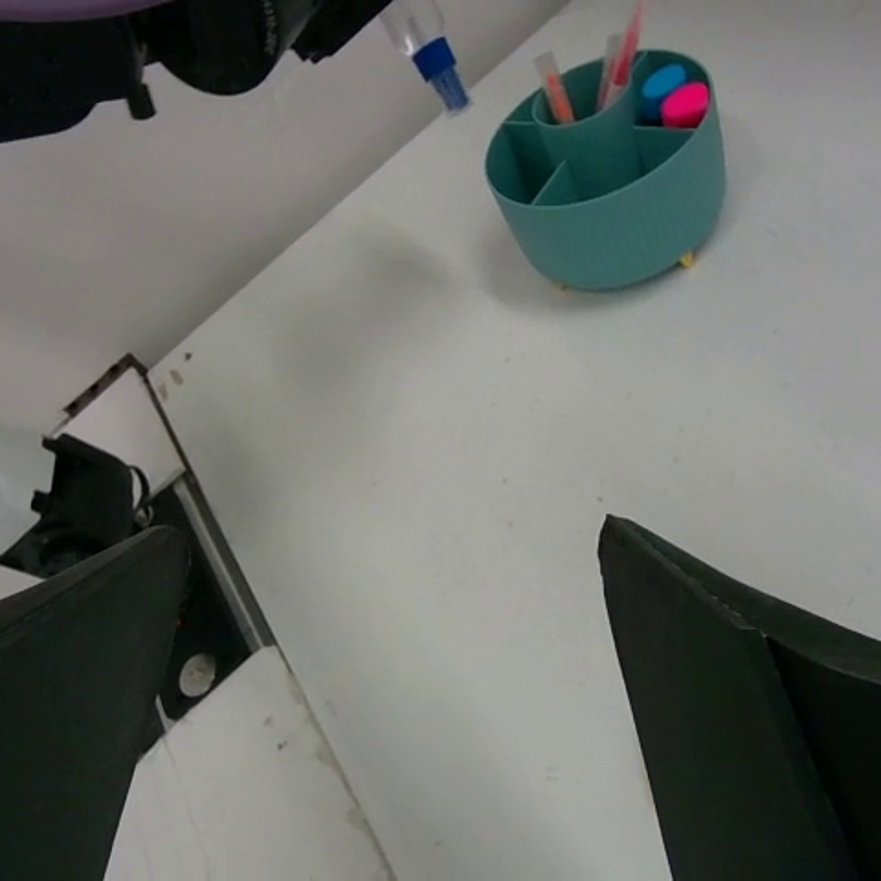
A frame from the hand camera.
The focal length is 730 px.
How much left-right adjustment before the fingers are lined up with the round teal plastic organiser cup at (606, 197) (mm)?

right 118 millimeters

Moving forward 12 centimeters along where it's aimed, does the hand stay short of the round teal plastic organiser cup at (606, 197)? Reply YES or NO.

YES

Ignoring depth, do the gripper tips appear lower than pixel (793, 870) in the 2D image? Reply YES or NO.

NO

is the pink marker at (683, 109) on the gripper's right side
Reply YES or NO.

YES

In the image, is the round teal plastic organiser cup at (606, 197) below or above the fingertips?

above

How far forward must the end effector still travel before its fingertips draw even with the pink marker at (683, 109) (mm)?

327 millimeters

